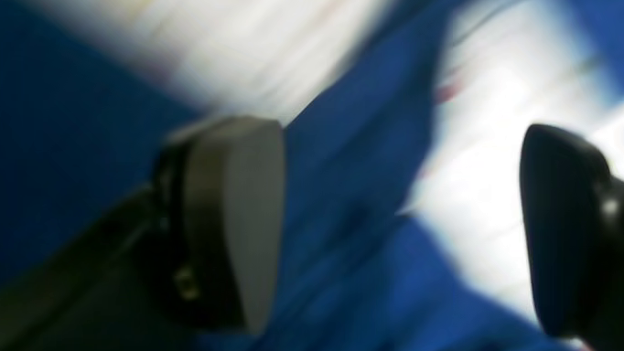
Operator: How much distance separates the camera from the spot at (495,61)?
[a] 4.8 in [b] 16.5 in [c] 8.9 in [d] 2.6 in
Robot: [c]
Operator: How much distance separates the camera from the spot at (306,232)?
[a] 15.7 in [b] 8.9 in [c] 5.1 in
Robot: [b]
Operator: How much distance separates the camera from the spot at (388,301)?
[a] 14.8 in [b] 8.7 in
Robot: [b]
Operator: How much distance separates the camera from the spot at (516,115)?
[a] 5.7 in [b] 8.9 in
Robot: [b]
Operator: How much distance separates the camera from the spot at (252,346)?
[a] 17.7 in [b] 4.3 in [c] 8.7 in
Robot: [c]
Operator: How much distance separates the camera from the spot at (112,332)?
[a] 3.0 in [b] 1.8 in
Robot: [a]
